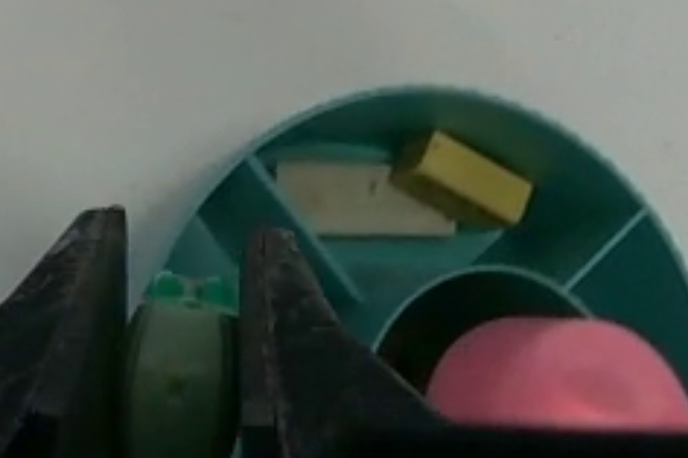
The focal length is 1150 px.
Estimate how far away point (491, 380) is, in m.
0.208
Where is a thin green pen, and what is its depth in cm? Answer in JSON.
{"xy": [176, 401], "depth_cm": 11.6}
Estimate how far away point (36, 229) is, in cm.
33.5
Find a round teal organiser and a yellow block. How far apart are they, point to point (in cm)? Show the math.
Round teal organiser: at (578, 156), depth ~ 28.6 cm
Yellow block: at (464, 176), depth ~ 30.9 cm
Difference in the image plane ~ 2.5 cm
Depth difference = 30.9 - 28.6 = 2.3 cm
Straight-line distance = sqrt(difference in the image plane**2 + depth difference**2) = sqrt(2.5**2 + 2.3**2) = 3.4 cm
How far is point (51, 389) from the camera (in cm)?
8.9
